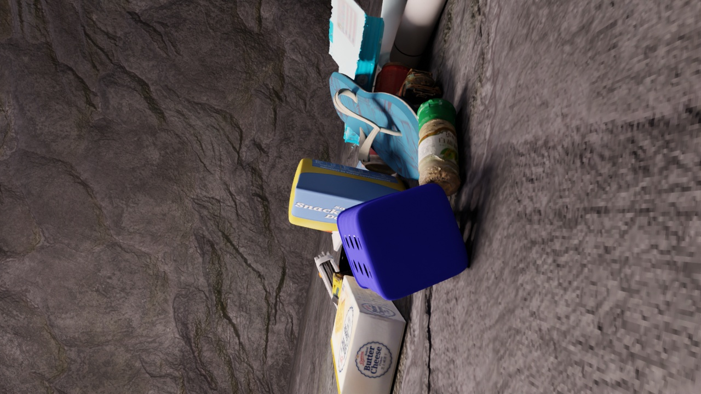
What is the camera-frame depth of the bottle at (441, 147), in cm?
50.6
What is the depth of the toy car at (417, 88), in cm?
66.8
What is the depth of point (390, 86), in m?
0.756
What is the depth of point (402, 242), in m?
0.415
